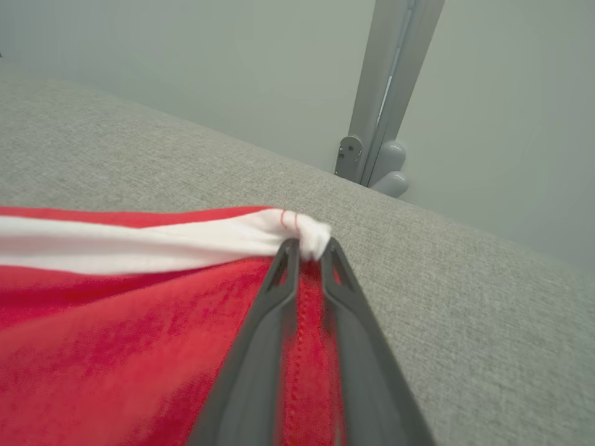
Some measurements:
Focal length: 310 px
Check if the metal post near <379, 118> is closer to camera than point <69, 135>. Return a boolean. False
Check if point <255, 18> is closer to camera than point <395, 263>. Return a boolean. False
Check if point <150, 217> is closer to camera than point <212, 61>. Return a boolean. True
